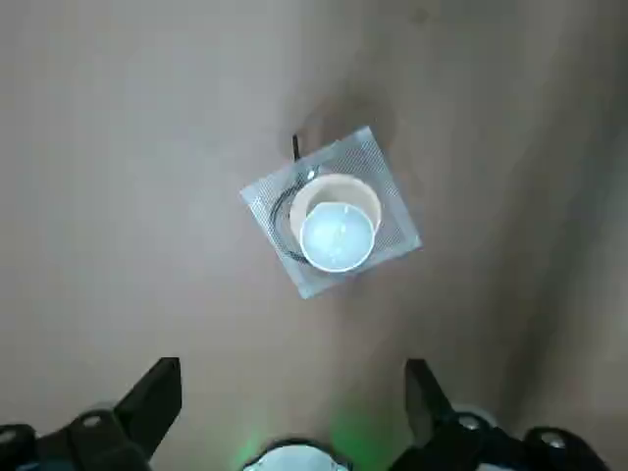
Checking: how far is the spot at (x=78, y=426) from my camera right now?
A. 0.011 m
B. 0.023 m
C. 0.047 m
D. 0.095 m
D. 0.095 m

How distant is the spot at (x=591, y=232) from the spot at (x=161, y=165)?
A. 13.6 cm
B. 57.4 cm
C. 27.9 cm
B. 57.4 cm

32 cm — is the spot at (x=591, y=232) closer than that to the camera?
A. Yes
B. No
B. No

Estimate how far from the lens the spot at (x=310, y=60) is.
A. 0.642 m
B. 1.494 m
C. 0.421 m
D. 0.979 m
C. 0.421 m

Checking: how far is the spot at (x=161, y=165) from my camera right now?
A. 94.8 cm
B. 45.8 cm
B. 45.8 cm

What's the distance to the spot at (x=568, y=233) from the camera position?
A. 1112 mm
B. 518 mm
B. 518 mm

